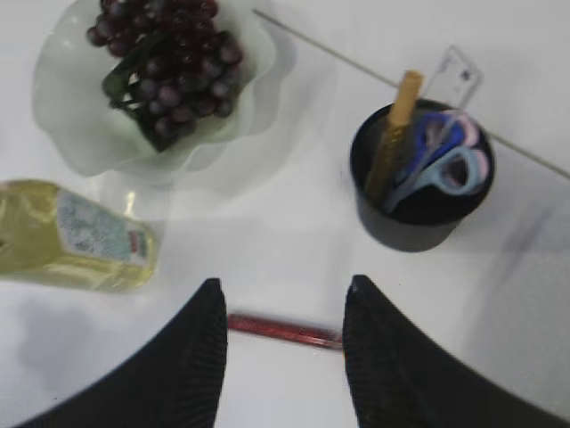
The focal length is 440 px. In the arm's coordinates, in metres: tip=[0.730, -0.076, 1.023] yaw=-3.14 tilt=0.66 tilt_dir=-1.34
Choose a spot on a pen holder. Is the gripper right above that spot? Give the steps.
Pen holder: pixel (424, 227)
Spot straight below the gripper: (328, 290)
Offset right in the picture ≈ 0.061 m
Offset up in the picture ≈ 0.034 m
Picture right, in the arm's axes = (cos(yaw), sin(yaw)) = (cos(-3.14), sin(-3.14)) = (-1.000, -0.002)
Picture up, in the arm's axes = (-sin(yaw), cos(yaw)) = (0.002, -1.000)
Move = offset right × picture right + offset up × picture up = 0.061 × (-1.000, -0.002) + 0.034 × (0.002, -1.000) = (-0.061, -0.034) m
New position = tip + move = (0.730, -0.076) + (-0.061, -0.034) = (0.669, -0.110) m
Distance to move = √((-0.061)² + (-0.034)²) = 0.070 m
Lined up (within 0.02 m)? 0.070 ≥ 0.02, so no
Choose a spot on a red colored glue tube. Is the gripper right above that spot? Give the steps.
Red colored glue tube: pixel (319, 338)
Spot straight below the gripper: (328, 290)
Offset right in the picture ≈ -0.007 m
Offset up in the picture ≈ -0.035 m
Picture right, in the arm's axes = (cos(yaw), sin(yaw)) = (cos(-3.14), sin(-3.14)) = (-1.000, -0.002)
Picture up, in the arm's axes = (-sin(yaw), cos(yaw)) = (0.002, -1.000)
Move = offset right × picture right + offset up × picture up = -0.007 × (-1.000, -0.002) + (-0.035) × (0.002, -1.000) = (0.007, 0.035) m
New position = tip + move = (0.730, -0.076) + (0.007, 0.035) = (0.737, -0.041) m
Distance to move = √(0.007² + 0.035²) = 0.036 m
Lined up (within 0.02 m)? 0.036 ≥ 0.02, so no
